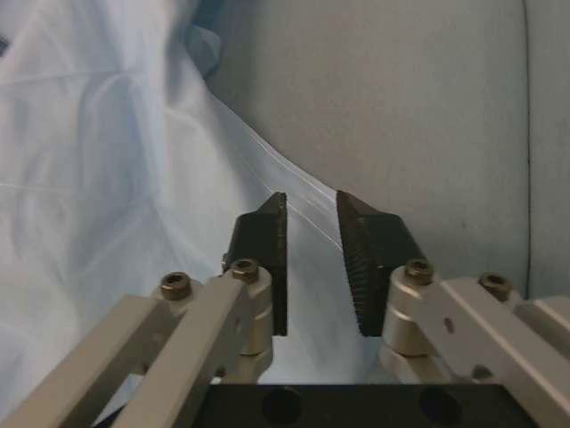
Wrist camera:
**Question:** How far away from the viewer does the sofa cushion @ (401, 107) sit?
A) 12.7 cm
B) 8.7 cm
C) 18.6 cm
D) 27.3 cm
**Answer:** C) 18.6 cm

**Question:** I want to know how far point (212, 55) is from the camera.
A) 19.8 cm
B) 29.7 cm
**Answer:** A) 19.8 cm

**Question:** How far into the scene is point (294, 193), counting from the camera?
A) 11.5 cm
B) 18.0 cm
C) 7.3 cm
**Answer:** B) 18.0 cm

